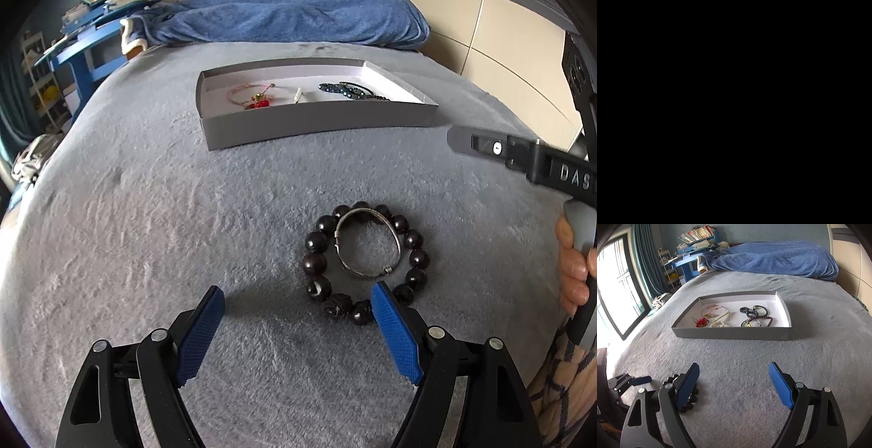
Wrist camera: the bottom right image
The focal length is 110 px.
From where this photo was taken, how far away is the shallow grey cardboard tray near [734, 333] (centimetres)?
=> 22 centimetres
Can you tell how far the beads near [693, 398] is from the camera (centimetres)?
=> 14 centimetres
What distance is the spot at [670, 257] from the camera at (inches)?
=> 55 inches
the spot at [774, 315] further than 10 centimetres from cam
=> Yes
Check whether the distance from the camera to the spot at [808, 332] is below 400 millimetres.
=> Yes
